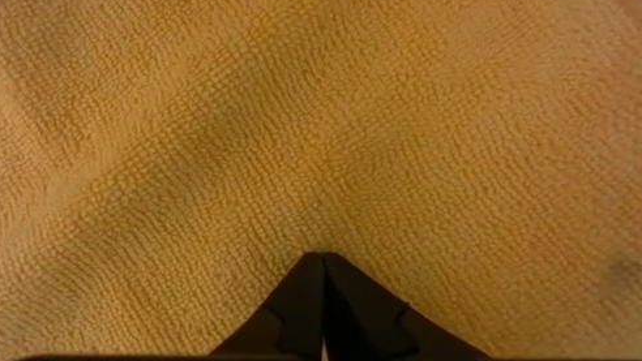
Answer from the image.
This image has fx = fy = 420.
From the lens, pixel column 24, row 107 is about 11.2 centimetres away.
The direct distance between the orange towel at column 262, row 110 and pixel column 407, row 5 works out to 4.5 centimetres.
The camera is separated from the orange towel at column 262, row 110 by 11.0 centimetres.
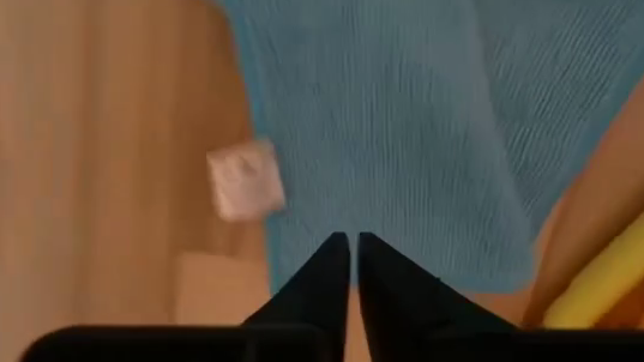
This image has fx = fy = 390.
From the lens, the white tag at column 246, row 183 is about 12.8 centimetres away.
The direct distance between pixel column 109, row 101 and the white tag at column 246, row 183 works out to 4.8 centimetres.
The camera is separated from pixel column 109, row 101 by 11.9 centimetres.
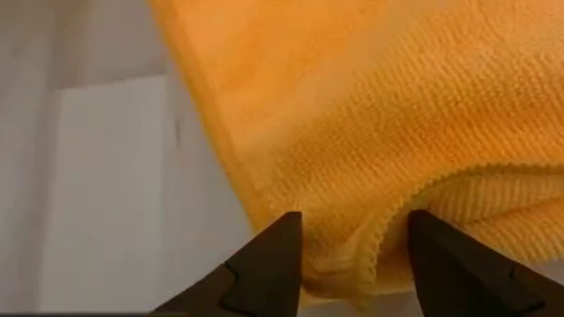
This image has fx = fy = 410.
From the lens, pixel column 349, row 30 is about 11.8 centimetres away.
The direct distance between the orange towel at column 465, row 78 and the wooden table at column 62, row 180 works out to 12.9 centimetres.
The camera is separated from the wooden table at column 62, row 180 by 14.3 centimetres.
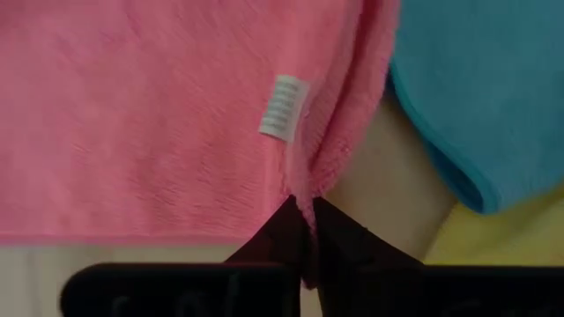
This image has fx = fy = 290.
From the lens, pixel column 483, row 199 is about 11.9 centimetres away.
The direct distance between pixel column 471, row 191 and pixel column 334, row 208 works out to 7.4 centimetres.
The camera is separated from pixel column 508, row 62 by 13.0 centimetres.
